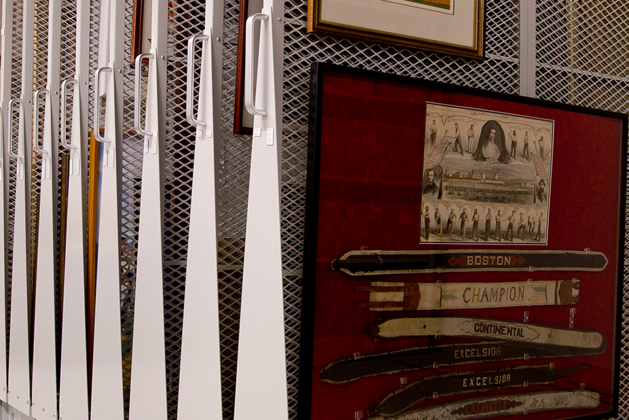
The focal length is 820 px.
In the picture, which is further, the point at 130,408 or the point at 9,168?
the point at 9,168

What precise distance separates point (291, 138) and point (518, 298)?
3.22 ft

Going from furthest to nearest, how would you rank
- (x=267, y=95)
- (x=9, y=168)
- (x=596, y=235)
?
1. (x=9, y=168)
2. (x=596, y=235)
3. (x=267, y=95)

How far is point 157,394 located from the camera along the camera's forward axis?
244 centimetres

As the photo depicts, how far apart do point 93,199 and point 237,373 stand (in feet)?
3.69

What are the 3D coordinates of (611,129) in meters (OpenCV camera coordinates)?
(1.09, -0.29, 3.00)

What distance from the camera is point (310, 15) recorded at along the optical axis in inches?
86.9

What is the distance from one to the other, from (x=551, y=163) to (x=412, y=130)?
0.66 meters

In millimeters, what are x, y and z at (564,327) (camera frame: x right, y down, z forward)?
(865, 404, 2818)

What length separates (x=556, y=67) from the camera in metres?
2.88

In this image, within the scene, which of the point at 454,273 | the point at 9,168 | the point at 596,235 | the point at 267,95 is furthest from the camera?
the point at 9,168

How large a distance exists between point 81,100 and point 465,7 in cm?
147

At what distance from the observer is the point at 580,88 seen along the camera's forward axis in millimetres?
2972

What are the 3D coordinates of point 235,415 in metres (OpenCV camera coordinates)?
(-0.21, 0.54, 2.14)

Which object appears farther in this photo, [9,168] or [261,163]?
[9,168]

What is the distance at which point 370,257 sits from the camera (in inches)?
89.7

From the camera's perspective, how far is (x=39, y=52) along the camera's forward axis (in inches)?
148

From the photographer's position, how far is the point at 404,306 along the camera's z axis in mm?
2357

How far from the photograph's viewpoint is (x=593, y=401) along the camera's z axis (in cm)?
291

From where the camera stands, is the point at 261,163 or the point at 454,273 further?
the point at 454,273

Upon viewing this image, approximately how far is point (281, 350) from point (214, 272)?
32cm

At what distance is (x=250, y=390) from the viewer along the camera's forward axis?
6.88 feet

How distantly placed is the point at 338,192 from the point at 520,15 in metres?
1.04
